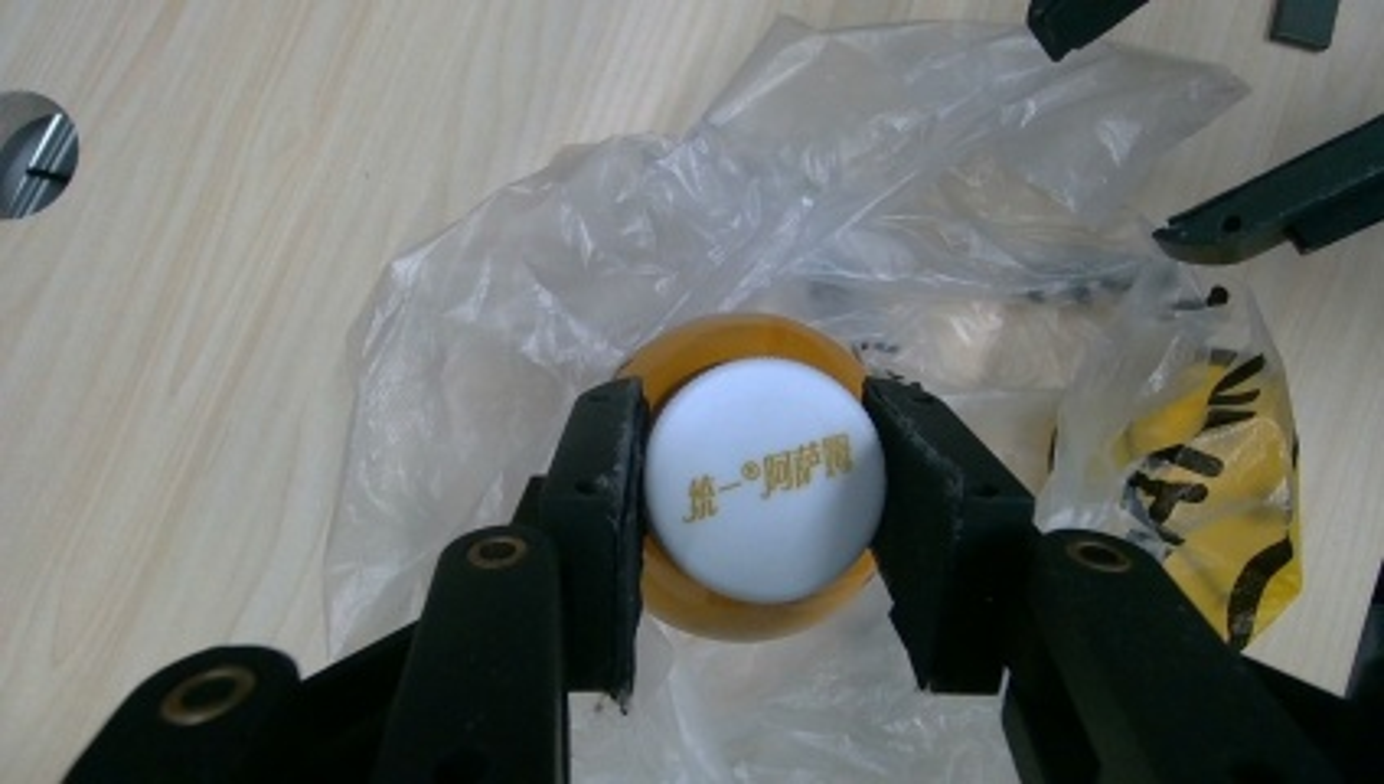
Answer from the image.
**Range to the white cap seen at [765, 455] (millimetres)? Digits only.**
90

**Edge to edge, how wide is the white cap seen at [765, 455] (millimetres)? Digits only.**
30

